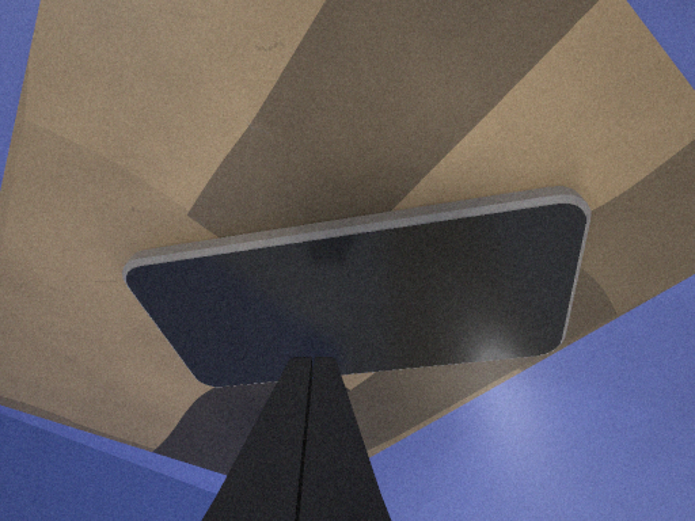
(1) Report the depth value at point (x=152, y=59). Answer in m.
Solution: 0.099
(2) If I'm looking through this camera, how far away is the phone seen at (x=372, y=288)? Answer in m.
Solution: 0.134
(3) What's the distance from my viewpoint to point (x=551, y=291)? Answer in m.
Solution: 0.133
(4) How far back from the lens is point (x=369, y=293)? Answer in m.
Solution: 0.136
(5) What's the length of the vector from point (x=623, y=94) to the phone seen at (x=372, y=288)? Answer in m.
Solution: 0.088
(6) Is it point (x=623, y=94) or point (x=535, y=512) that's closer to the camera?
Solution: point (x=623, y=94)
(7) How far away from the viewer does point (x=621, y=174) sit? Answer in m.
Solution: 0.115
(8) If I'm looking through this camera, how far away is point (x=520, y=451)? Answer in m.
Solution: 0.222
